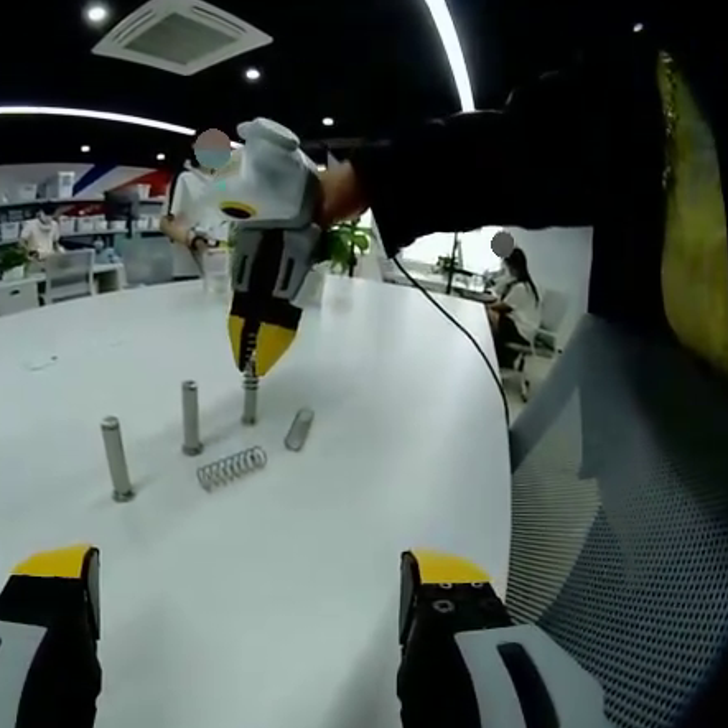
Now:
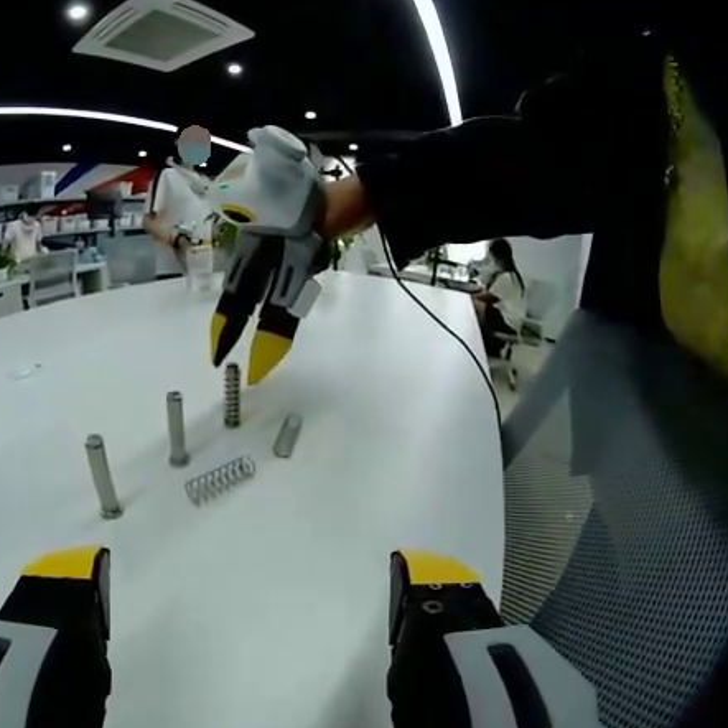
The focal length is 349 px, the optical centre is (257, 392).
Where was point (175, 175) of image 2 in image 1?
[192, 178]
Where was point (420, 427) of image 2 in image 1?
[431, 426]
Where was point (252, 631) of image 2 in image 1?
[257, 616]
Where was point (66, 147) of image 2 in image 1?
[85, 148]
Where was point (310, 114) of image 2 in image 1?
[327, 120]
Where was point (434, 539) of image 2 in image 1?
[443, 538]
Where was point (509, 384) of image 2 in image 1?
[521, 395]
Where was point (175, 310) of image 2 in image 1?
[191, 310]
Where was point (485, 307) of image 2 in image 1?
[498, 317]
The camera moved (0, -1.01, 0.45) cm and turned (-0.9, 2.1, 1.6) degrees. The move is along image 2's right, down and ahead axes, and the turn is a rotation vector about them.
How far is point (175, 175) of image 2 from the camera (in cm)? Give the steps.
Match in image 1: (192, 178)
Lens distortion: too large to triangulate
Depth by eye ≈ 138.5 cm
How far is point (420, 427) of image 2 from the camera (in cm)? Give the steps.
Match in image 1: (431, 426)
Lens distortion: too large to triangulate
Depth by eye ≈ 32.4 cm
